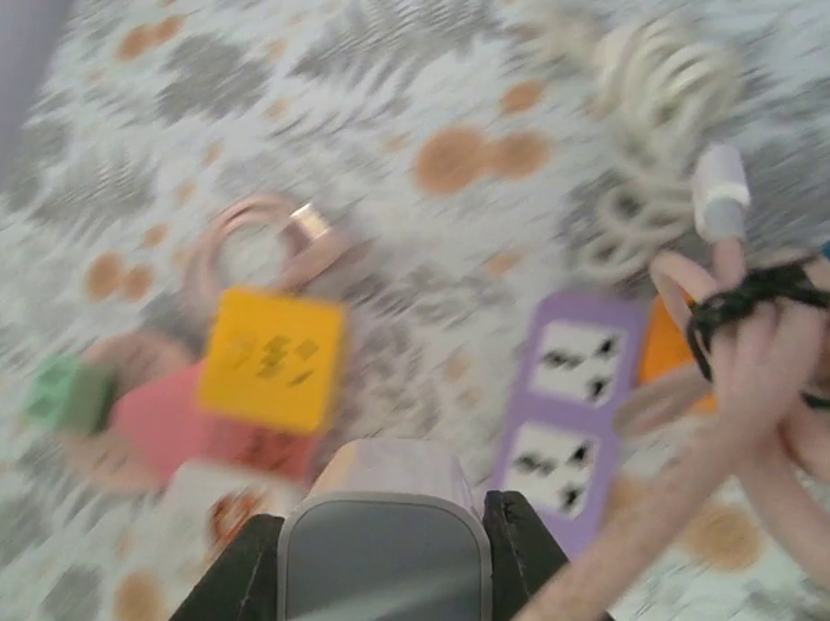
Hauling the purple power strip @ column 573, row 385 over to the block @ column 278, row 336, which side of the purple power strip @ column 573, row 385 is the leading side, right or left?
Left

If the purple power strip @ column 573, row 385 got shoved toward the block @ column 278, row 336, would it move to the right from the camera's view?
No

